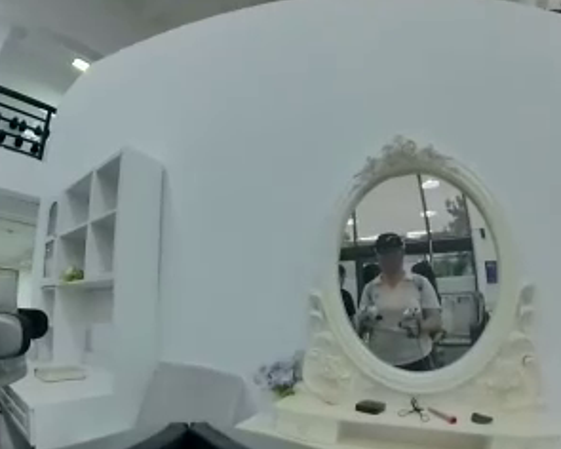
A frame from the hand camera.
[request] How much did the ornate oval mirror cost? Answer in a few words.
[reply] Can't tell from the photo
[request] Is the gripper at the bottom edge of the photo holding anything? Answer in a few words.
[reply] Nothing that can be seen
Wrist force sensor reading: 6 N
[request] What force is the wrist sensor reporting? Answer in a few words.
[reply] 6 N
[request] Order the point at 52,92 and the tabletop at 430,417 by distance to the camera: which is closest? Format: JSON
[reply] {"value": "tabletop at 430,417"}
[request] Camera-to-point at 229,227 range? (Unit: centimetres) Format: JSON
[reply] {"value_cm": 115.9}
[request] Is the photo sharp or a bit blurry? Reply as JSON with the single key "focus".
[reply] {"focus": "a bit blurry"}
